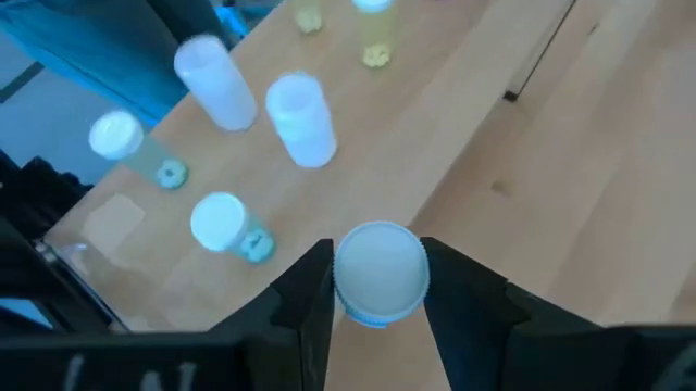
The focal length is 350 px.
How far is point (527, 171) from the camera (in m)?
0.378
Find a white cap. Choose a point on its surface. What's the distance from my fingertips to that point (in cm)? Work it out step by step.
Where the fingertips would meet: pixel (380, 252), depth ≈ 10.9 cm
White cap: pixel (116, 134), depth ≈ 19.4 cm
Ahead = object depth − fingertip depth = 19.4 − 10.9 = 8.5 cm
Right of the fingertips ≈ -13.8 cm
Down from the fingertips ≈ -5.1 cm
Total distance = √(ahead² + right² + down²) = √(8.5² + (-13.8)² + (-5.1)²) = 17.0 cm
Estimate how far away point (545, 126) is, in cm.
39.5
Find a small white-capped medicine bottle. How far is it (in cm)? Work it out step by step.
Position in the image: (298, 110)
Edges: (276, 130), (329, 110)
Apparent span = √((329 − 276)² + (130 − 110)²) = 57 px
Real span ≈ 3.2 cm
Depth = focal length × real span ÷ apparent span = 350 × 3.2 ÷ 57 = 19.6 cm
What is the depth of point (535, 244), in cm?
35.1
